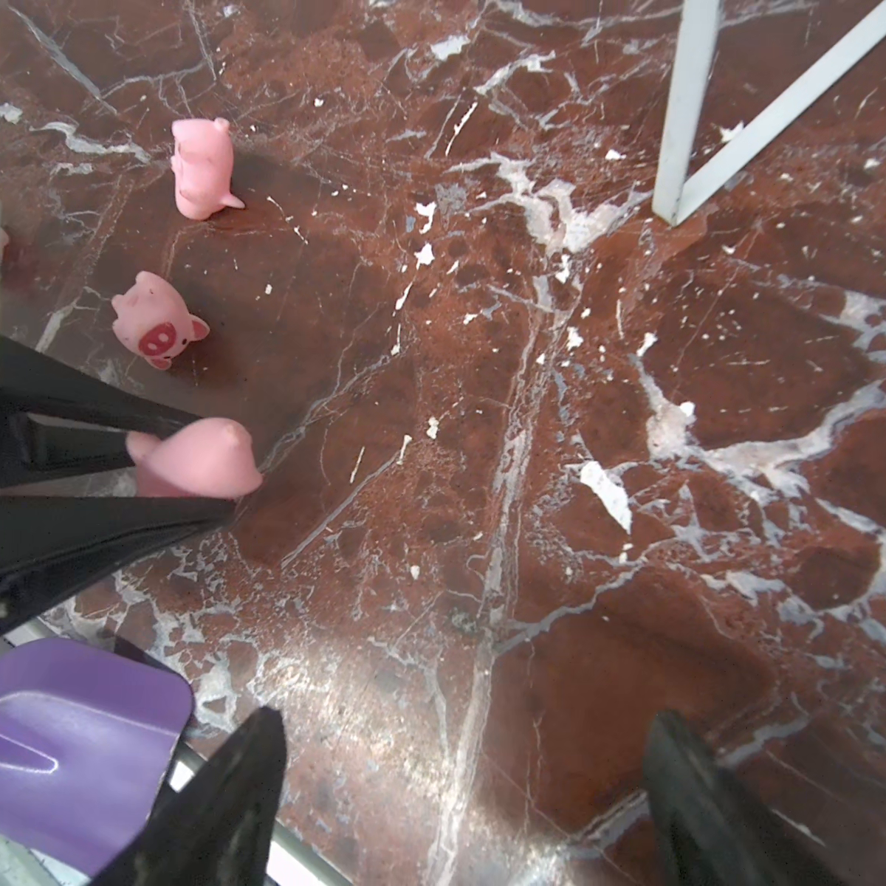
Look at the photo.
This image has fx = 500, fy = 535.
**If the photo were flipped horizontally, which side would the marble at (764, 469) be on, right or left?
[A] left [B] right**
A

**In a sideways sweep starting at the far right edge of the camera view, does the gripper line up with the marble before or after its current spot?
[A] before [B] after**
A

